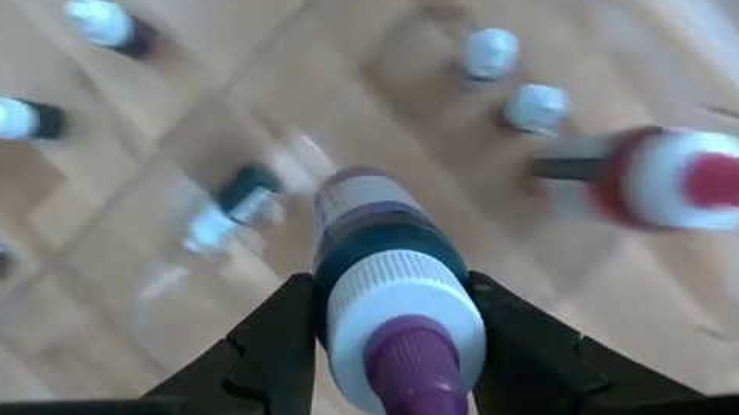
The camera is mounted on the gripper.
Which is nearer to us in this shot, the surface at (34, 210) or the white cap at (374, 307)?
white cap at (374, 307)
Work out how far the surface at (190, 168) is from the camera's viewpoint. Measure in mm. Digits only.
241
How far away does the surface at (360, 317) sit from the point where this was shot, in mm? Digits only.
86
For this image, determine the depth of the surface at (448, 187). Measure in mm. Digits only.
239
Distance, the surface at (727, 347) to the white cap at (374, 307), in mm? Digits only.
236
